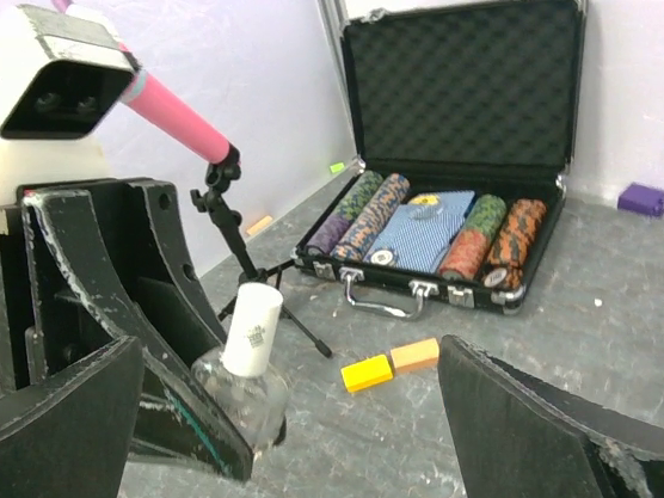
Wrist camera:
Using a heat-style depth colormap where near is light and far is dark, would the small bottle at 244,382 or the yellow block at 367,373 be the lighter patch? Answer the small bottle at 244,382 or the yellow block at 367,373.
The small bottle.
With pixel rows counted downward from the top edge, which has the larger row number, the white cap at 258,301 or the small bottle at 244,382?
The small bottle.
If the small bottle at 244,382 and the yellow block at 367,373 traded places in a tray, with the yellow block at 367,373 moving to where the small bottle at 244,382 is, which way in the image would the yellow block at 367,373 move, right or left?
Left.
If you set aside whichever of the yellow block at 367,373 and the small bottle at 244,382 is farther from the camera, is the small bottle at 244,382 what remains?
Yes.
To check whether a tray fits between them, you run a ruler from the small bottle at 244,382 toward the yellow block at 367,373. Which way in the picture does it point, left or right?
Right.
